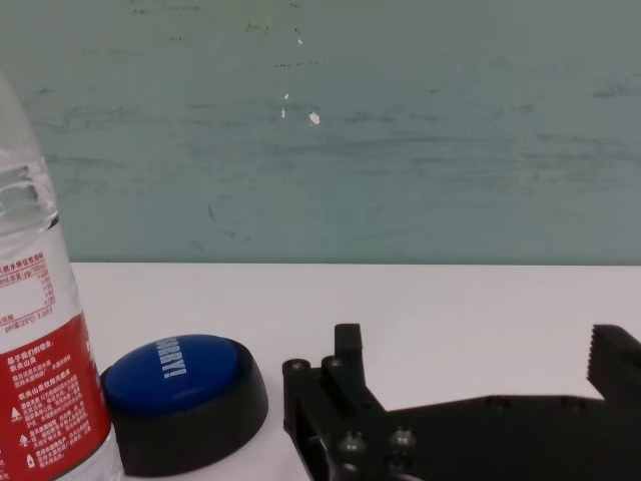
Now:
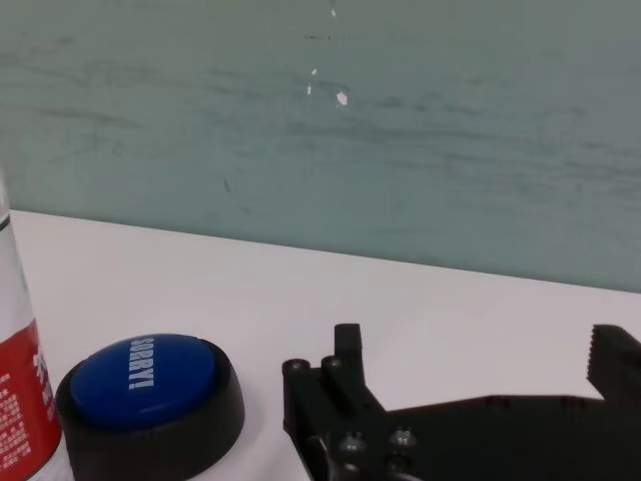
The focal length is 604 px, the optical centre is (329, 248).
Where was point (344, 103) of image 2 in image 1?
[316, 122]
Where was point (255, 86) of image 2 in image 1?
[232, 116]
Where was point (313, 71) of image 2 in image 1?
[286, 96]
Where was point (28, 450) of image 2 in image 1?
[88, 428]
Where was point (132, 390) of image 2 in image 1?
[167, 378]
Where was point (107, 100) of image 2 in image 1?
[89, 144]
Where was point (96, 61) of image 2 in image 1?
[76, 108]
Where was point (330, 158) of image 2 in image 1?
[308, 175]
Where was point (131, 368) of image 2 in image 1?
[163, 361]
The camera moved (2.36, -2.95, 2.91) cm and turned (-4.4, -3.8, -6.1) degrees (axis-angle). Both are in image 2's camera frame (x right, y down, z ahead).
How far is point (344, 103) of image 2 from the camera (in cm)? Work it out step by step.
In image 1: (316, 122)
Lens distortion: small
With the camera's turn undone = (316, 122) rotated by (4.4, 3.8, 6.1) degrees = (372, 74)
Shift in y = 74 − 103 = -29 px
Pixels from centre = 74 − 248 = -174 px
Depth = (focal length × move down − pixels from centre × move ahead) / shift = (604 × (-2.95) − (-174) × 2.91) / (-29) = (-1781.8 − (-506.34)) / (-29) = -1275.46 / (-29) = 44.0 cm
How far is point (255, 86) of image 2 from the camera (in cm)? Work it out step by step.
In image 1: (232, 116)
Lens distortion: small
With the camera's turn undone = (232, 116) rotated by (4.4, 3.8, 6.1) degrees = (288, 60)
Shift in x = 288 − 255 = 33 px
Pixels from centre = 288 − 329 = -41 px
Depth = (focal length × move right − pixels from centre × move ahead) / shift = (604 × 2.36 − (-41) × 2.91) / 33 = (1425.44 − (-119.31)) / 33 = 1544.75 / 33 = 46.8 cm
